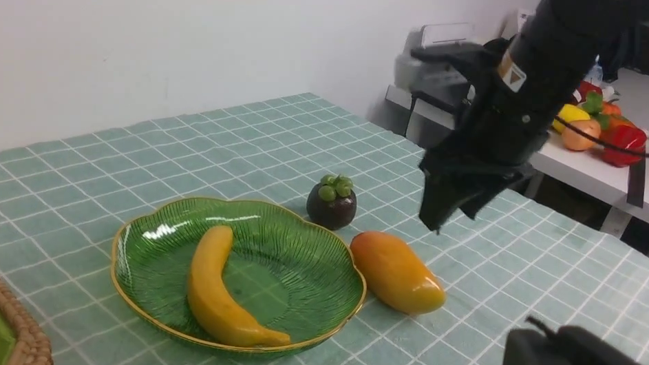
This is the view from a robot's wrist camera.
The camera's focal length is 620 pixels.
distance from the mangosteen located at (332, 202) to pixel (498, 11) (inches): 52.5
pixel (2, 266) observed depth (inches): 24.3
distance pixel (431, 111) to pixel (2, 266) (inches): 44.9
